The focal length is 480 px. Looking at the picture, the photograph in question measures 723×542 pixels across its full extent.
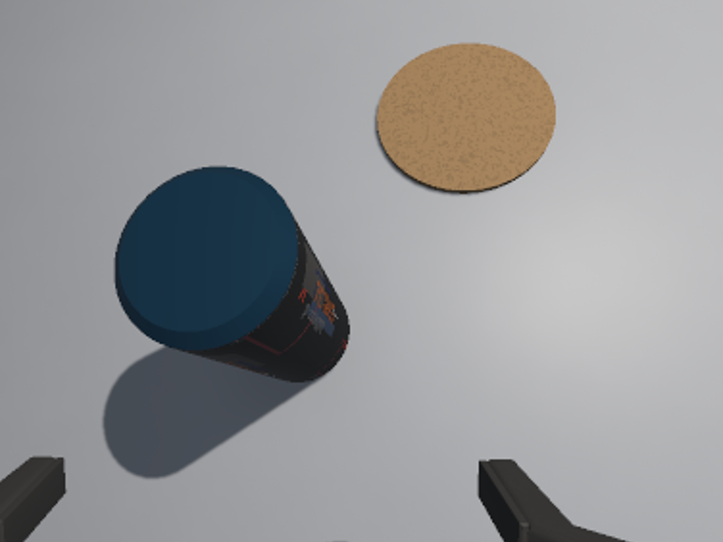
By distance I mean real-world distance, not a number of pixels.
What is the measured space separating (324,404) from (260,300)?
13.5 cm

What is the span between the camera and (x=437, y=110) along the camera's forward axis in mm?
277

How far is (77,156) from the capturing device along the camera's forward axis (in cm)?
29.6

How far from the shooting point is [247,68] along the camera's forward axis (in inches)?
11.93

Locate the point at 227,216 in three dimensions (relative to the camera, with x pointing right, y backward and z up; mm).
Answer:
(-36, -124, 15)

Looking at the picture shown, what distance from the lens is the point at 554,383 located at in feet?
0.77

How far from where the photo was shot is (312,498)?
0.23m

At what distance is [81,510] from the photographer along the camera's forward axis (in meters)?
0.23

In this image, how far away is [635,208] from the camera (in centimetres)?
25.5

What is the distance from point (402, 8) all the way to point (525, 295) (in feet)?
0.65

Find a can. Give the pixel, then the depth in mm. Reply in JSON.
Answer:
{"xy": [229, 277], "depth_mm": 119}

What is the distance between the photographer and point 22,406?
9.88 inches

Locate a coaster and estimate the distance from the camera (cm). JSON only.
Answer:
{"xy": [466, 118], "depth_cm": 27.3}

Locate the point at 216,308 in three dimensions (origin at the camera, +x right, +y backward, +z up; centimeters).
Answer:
(-3.7, -11.7, -0.9)
